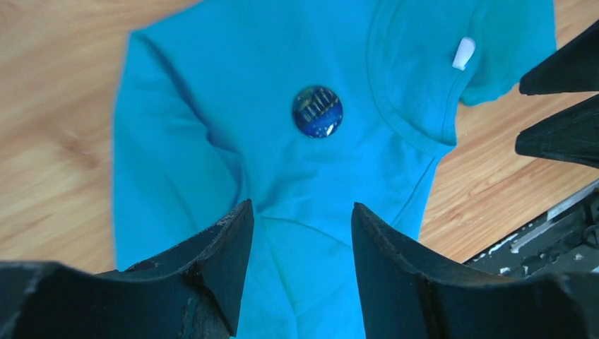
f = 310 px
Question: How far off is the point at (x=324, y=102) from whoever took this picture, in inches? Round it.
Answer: 10

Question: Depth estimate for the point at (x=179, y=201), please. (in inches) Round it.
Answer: 10

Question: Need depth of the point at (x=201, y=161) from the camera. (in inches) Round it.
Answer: 10

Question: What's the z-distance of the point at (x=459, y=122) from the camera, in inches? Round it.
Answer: 12

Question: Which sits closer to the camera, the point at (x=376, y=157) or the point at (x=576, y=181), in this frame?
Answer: point at (x=376, y=157)

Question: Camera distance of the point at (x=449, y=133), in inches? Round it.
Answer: 11

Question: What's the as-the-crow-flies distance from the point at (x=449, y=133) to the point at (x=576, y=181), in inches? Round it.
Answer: 8

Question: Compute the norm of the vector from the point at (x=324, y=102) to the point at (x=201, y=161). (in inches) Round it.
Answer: 4

